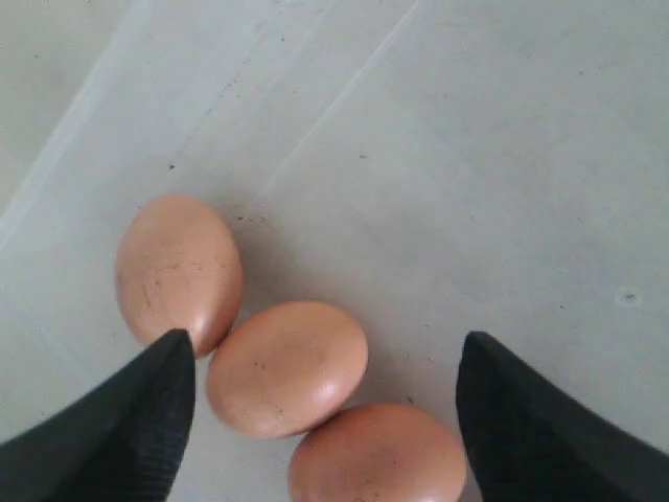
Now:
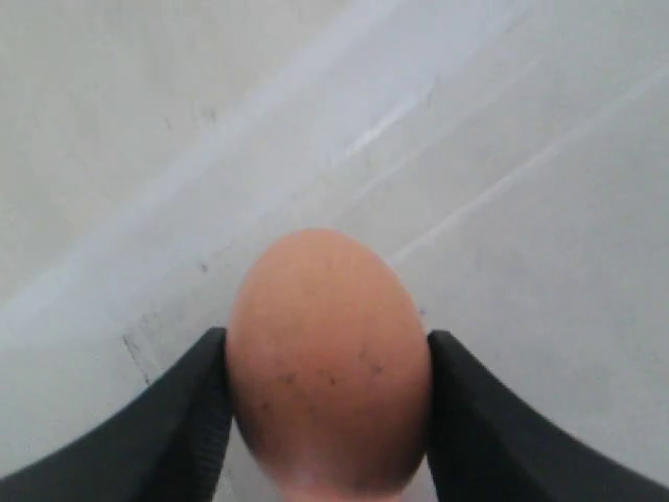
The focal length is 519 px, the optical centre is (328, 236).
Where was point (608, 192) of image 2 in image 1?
[490, 17]
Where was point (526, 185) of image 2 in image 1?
[417, 32]
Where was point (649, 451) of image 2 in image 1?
[568, 238]
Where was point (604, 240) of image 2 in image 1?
[495, 63]
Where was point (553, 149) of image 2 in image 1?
out of view
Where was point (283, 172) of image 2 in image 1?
[210, 81]
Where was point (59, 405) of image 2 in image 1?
[101, 321]
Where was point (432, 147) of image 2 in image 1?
[328, 21]
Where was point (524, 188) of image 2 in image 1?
[415, 36]
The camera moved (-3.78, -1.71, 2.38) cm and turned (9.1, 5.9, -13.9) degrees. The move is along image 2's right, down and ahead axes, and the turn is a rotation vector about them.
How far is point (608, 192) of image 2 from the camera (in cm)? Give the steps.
Match in image 1: (490, 17)
Lens distortion: small
Corrected for the turn = (490, 17) rotated by (-9.1, -5.9, 13.9) degrees = (462, 148)
Disparity in x = 462 − 608 = -146 px
Pixels from centre = 462 − 328 = 134 px
Depth = (focal length × move right − pixels from centre × move ahead) / disparity = (519 × (-3.78) − 134 × 2.38) / (-146) = (-1961.82 − 318.92) / (-146) = -2280.74 / (-146) = 15.6 cm
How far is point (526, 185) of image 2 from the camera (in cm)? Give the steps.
Match in image 1: (417, 32)
Lens distortion: small
Corrected for the turn = (417, 32) rotated by (-9.1, -5.9, 13.9) degrees = (394, 143)
Disparity in x = 394 − 526 = -132 px
Pixels from centre = 394 − 328 = 66 px
Depth = (focal length × move right − pixels from centre × move ahead) / disparity = (519 × (-3.78) − 66 × 2.38) / (-132) = (-1961.82 − 157.08) / (-132) = -2118.9 / (-132) = 16.1 cm
